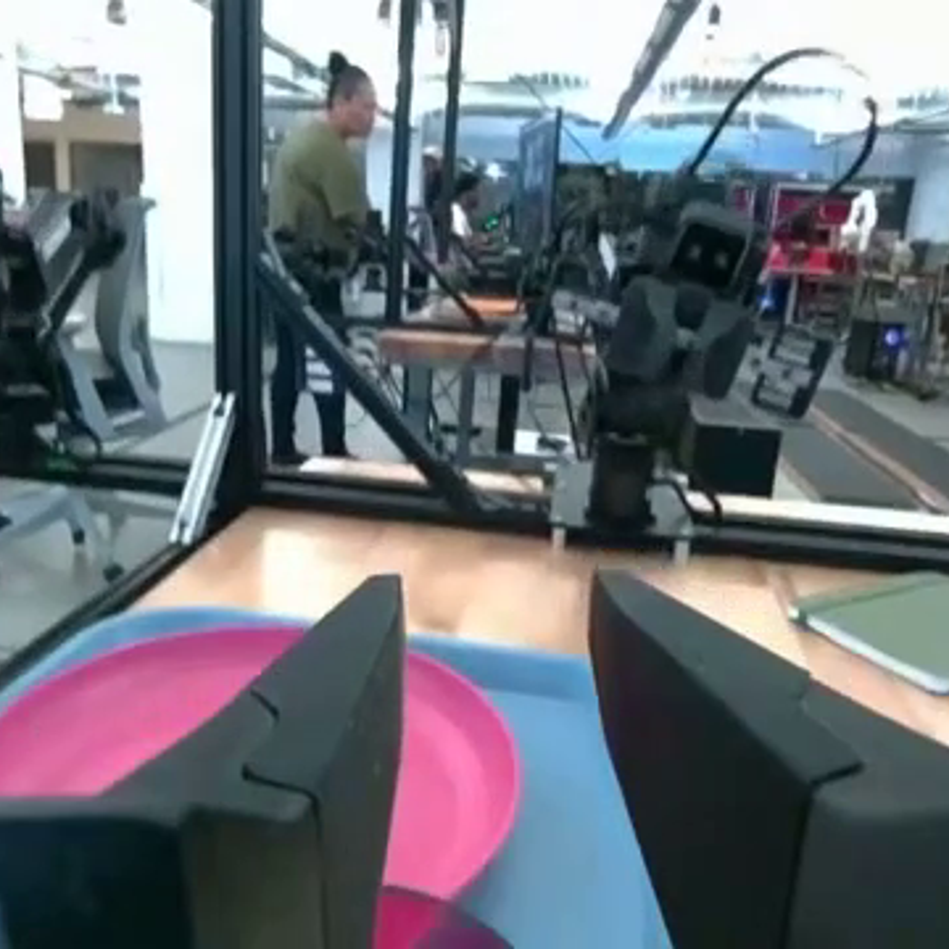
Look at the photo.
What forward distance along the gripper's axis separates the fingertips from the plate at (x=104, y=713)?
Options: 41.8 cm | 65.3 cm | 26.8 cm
26.8 cm
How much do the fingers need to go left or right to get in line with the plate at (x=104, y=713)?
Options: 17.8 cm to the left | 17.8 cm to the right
17.8 cm to the left
